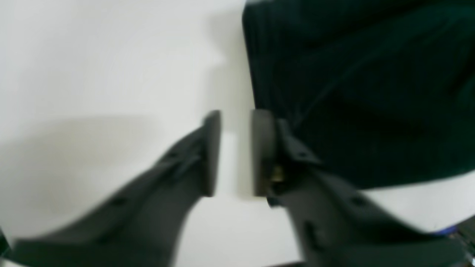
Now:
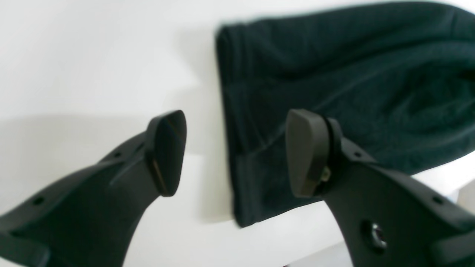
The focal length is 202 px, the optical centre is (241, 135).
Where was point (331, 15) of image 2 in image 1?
out of view
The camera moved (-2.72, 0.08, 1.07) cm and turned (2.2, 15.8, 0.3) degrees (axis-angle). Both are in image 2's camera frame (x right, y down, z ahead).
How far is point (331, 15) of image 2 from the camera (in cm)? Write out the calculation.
In image 1: out of view, so can't triangulate
Depth by eye ≈ 17.9 cm
